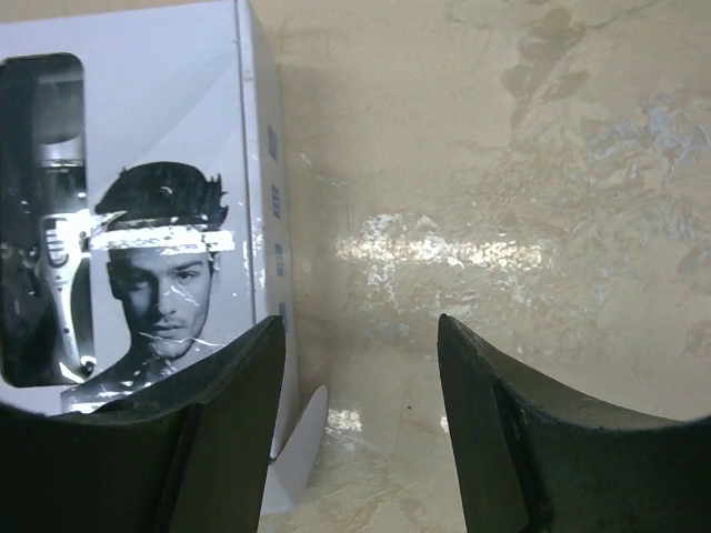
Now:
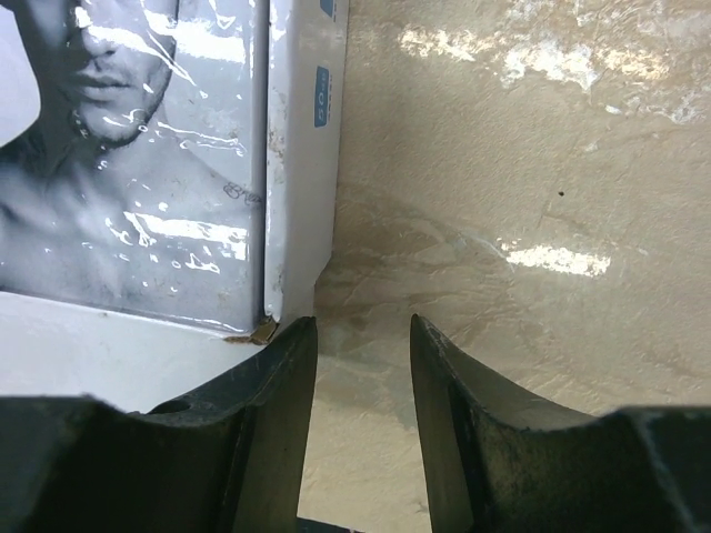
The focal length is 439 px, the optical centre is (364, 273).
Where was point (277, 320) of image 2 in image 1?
moved
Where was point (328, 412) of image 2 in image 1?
out of view
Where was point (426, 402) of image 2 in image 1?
on the gripper
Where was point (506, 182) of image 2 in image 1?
[374, 403]
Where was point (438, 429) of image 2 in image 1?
on the gripper
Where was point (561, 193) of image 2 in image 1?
[409, 407]
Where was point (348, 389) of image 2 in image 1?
out of view
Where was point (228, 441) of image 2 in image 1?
on the gripper
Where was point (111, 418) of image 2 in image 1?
on the gripper
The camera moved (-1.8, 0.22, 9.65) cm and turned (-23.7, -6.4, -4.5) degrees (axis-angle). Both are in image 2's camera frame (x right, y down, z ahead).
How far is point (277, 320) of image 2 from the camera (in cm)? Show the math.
Same point in image 1: it moved, so can't triangulate
Depth ≈ 12.3 cm
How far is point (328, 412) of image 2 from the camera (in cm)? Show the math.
Same point in image 1: out of view, so can't triangulate
Depth ≈ 20.3 cm
